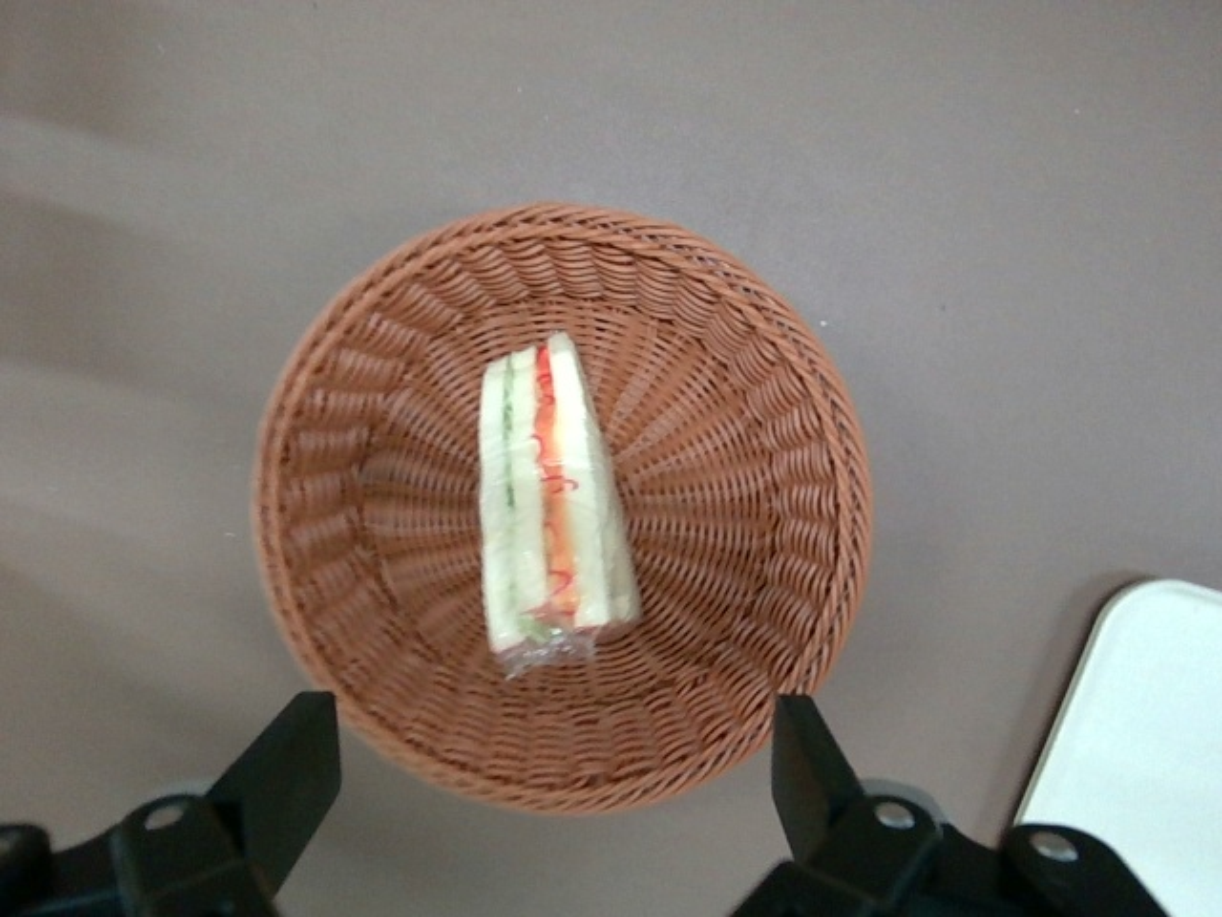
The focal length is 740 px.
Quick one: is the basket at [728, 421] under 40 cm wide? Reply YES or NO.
YES
